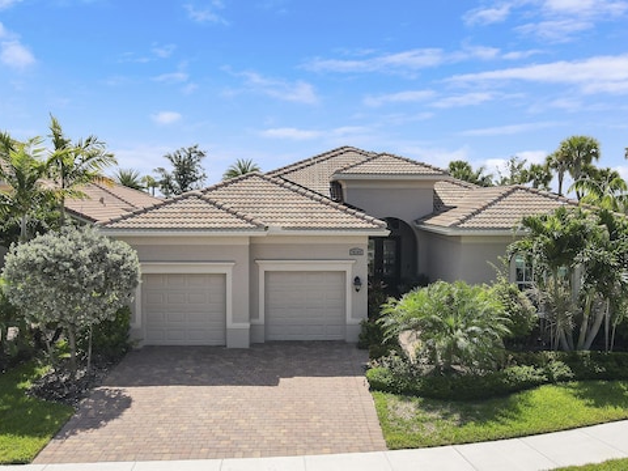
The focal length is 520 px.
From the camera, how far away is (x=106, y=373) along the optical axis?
12783 mm

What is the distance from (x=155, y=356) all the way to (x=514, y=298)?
9771 mm

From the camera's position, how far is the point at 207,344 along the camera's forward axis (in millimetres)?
15147

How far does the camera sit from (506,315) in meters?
13.2

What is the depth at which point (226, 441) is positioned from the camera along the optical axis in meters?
9.34

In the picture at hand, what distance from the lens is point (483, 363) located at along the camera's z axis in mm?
11484

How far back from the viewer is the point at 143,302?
49.4 feet

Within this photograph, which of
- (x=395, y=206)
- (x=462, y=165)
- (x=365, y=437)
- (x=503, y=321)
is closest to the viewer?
(x=365, y=437)

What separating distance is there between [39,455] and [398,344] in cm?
878

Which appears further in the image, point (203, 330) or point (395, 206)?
point (395, 206)

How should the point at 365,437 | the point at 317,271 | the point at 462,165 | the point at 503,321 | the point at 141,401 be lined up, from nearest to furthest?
the point at 365,437
the point at 141,401
the point at 503,321
the point at 317,271
the point at 462,165

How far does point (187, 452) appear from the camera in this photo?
8.96 m

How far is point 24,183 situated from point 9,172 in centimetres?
111

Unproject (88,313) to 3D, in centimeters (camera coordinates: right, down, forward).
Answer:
(-495, 171, 1150)

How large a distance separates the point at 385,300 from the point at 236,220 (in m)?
5.56

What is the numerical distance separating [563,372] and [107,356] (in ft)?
37.2

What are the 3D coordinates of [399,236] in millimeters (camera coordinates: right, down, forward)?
(3661, 29, 21960)

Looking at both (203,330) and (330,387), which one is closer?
(330,387)

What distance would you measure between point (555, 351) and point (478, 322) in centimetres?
346

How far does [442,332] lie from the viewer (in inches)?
454

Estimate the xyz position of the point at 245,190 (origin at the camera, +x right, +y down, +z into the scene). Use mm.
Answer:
(-2312, -1525, 17550)

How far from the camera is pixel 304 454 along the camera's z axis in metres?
8.87

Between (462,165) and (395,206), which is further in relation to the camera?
(462,165)
